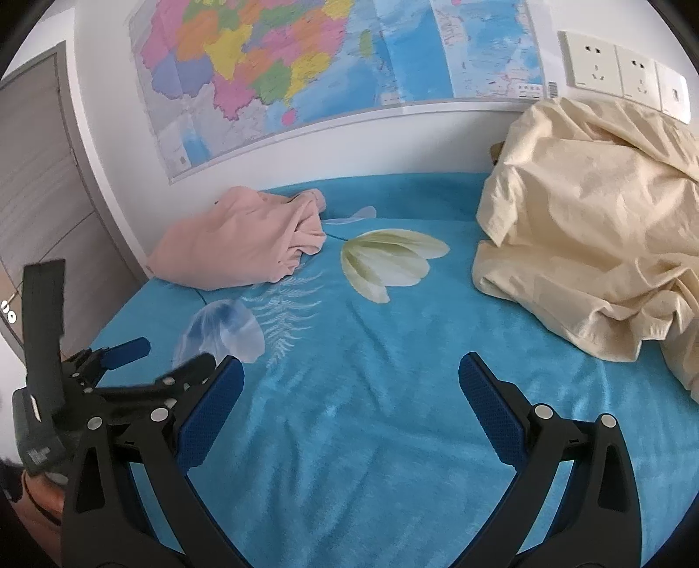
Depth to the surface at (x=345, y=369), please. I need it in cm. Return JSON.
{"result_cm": 20.0}
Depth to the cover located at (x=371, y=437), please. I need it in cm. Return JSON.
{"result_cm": 15.1}
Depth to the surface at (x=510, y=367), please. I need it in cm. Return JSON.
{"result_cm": 15.8}
